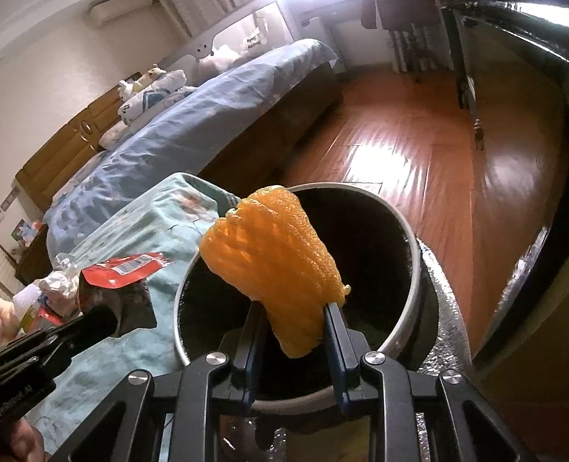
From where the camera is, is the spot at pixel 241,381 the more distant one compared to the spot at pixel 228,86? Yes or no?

No

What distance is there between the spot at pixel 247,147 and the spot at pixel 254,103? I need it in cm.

18.9 centimeters

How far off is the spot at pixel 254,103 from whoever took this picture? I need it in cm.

98.2 centimeters

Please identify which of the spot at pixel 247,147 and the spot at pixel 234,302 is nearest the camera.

The spot at pixel 234,302

